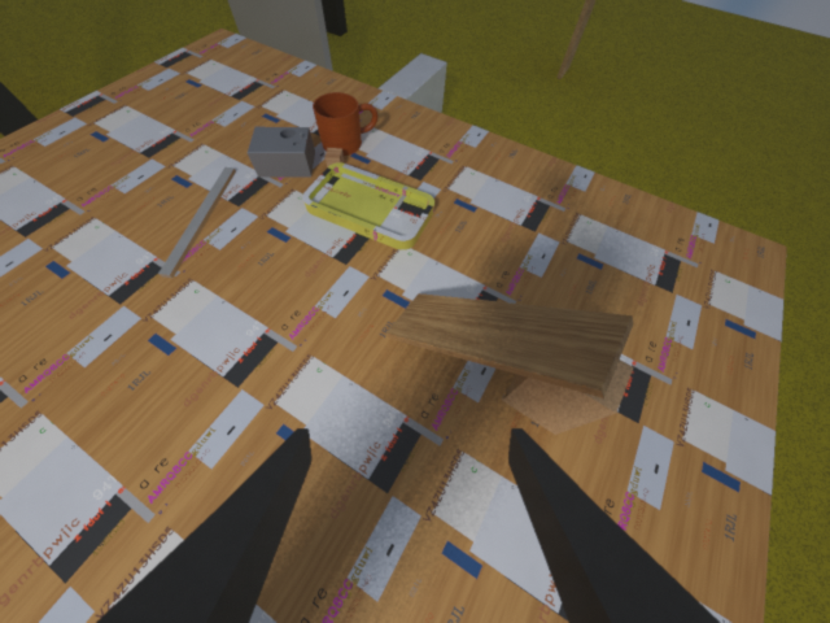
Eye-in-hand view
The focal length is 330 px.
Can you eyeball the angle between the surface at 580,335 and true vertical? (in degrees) ~52 degrees
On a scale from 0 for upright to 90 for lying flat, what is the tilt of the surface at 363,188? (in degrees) ~89 degrees
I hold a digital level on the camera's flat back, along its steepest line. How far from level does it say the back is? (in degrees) ~28 degrees
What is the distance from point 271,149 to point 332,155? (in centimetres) ~9.1 centimeters
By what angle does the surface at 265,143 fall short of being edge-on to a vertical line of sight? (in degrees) ~90 degrees
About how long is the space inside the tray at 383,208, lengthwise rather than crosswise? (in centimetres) ~16.7 centimeters
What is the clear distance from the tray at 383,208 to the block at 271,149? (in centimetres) ~2.8 centimeters
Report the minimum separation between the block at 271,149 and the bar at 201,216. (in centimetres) ~3.7 centimeters
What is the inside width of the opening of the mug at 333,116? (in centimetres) ~6.7 centimeters
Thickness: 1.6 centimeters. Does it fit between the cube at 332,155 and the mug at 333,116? No
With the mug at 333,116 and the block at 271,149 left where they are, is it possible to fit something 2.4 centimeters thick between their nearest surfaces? No
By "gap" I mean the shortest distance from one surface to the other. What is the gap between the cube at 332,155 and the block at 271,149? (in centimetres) ~2.5 centimeters
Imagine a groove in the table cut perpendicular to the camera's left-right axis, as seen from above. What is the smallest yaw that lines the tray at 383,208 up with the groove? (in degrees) ~68 degrees
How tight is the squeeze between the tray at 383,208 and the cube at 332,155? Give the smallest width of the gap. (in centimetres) ~0.7 centimeters
